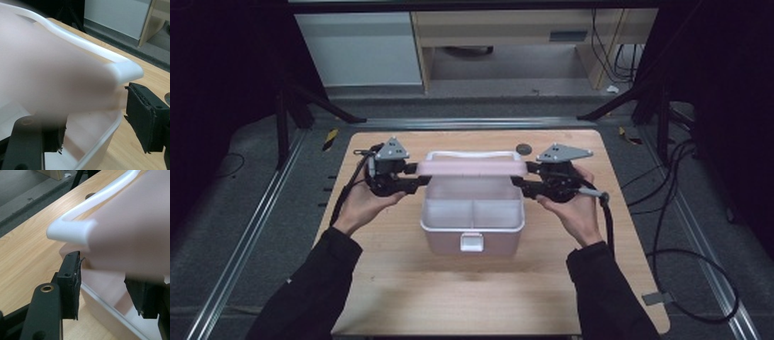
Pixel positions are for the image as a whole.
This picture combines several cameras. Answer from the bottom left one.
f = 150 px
the surface at (24,265) camera distance: 34.0 cm.
range to the surface at (27,217): 134.5 cm.
Euclidean distance the surface at (37,228) to the surface at (142,277): 36.6 cm.
the surface at (142,277) camera distance: 8.0 cm.
the surface at (42,200) z distance from camera: 146.4 cm.
closer: the surface at (37,228) or the surface at (118,324): The surface at (118,324).
the surface at (29,265) z-depth: 33.9 cm.
point-to-point distance the surface at (29,265)–the surface at (118,324): 24.7 cm.
